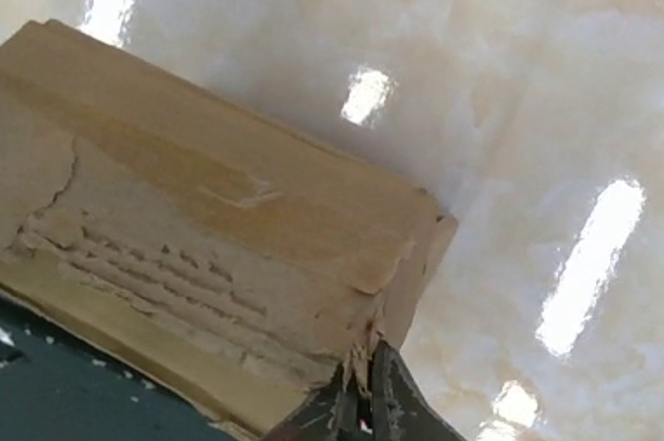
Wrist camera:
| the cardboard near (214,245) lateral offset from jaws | Left by 3 centimeters. |
